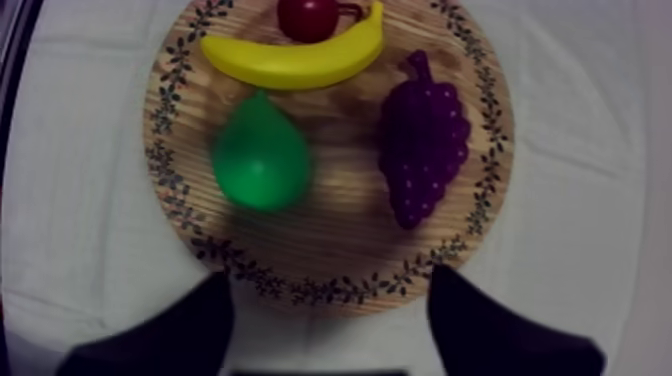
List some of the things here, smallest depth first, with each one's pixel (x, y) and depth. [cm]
green toy pear: [262, 162], 22.4 cm
yellow toy banana: [335, 60], 25.8 cm
purple toy grapes: [425, 132], 25.8 cm
round wooden plate: [341, 250], 28.8 cm

